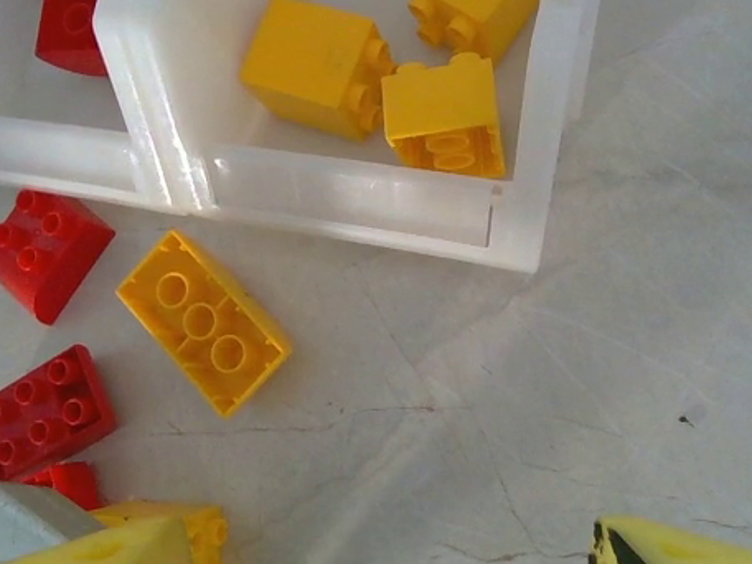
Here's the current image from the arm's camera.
Q: To put the yellow lego at 226,343 at the image centre by turning the camera, should the camera turn right or left?
A: left
Q: To slide the yellow lego at 226,343 toward the centre of the photo, which side of it should I push, left or right?
A: left
